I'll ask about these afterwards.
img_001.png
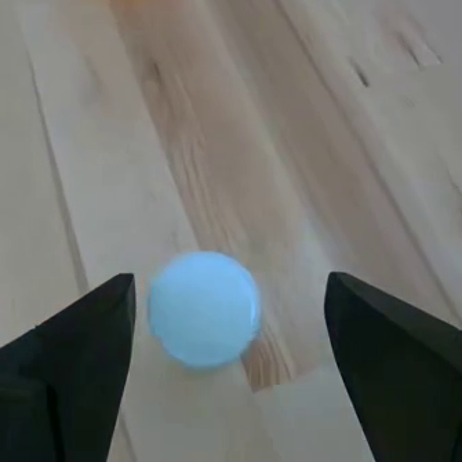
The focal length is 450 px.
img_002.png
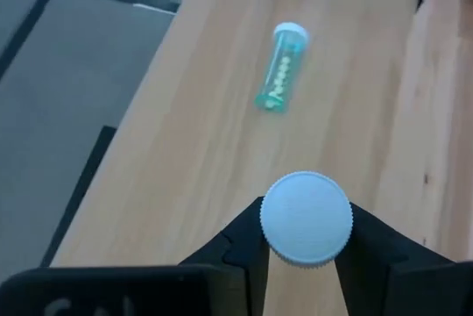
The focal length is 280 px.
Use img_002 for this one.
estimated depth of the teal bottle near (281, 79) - 21.5 cm
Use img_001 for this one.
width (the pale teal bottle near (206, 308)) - 2.6 cm
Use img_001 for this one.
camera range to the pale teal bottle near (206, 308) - 10.4 cm
